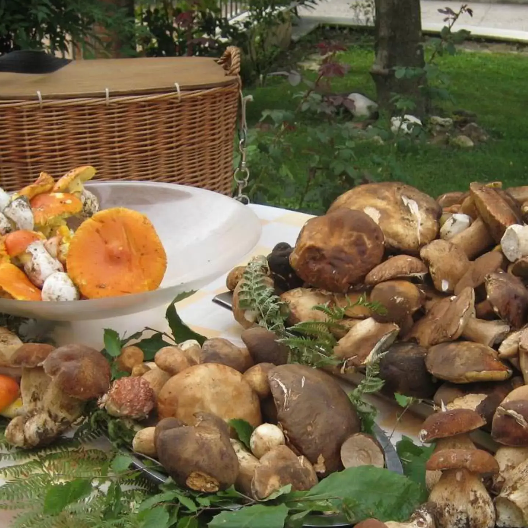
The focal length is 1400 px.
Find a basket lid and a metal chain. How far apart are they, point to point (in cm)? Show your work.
Basket lid: at (100, 78), depth ~ 214.5 cm
Metal chain: at (243, 152), depth ~ 213.2 cm
Difference in the image plane ~ 24.9 cm
Depth difference = 214.5 - 213.2 = 1.3 cm
Straight-line distance = sqrt(difference in the image plane**2 + depth difference**2) = sqrt(24.9**2 + 1.3**2) = 24.9 cm
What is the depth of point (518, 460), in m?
1.235
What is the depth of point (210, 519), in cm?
123.3
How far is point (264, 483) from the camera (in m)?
1.234
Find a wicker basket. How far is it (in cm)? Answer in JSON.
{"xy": [102, 121], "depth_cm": 205.3}
